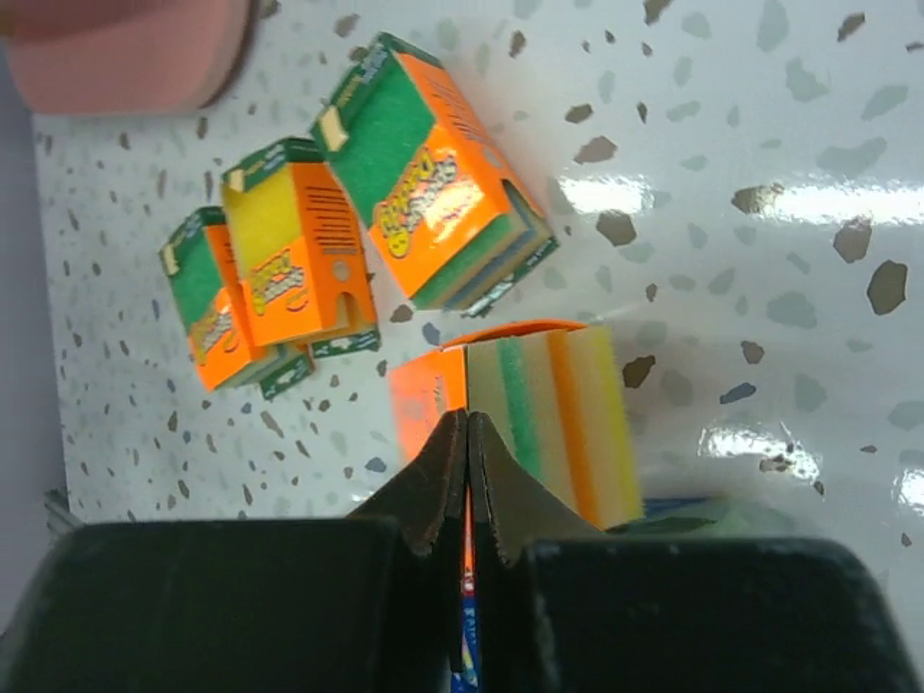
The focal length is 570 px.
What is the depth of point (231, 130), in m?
0.428
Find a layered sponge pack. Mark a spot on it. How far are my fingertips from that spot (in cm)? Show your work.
Where the fingertips would meet: pixel (468, 423), depth ~ 14.9 cm
Layered sponge pack: pixel (454, 223), depth ~ 26.7 cm
Ahead = object depth - fingertip depth = 26.7 - 14.9 = 11.8 cm
Right of the fingertips ~ -0.8 cm
Down from the fingertips ~ -8.0 cm
Total distance = sqrt(ahead**2 + right**2 + down**2) = sqrt(11.8**2 + (-0.8)**2 + (-8.0)**2) = 14.3 cm
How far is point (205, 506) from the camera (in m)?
0.531
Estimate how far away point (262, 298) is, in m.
0.358
